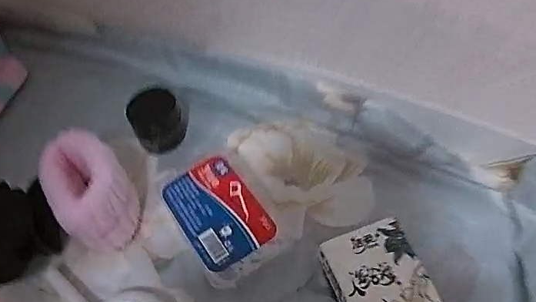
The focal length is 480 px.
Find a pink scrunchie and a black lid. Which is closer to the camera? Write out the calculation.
Pink scrunchie: at (88, 189), depth ≈ 25.4 cm
Black lid: at (157, 116), depth ≈ 29.1 cm
Depths: 25.4 < 29.1
Closer to the camera: pink scrunchie
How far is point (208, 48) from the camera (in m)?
0.315
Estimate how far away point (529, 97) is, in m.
0.239
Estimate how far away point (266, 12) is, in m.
0.274
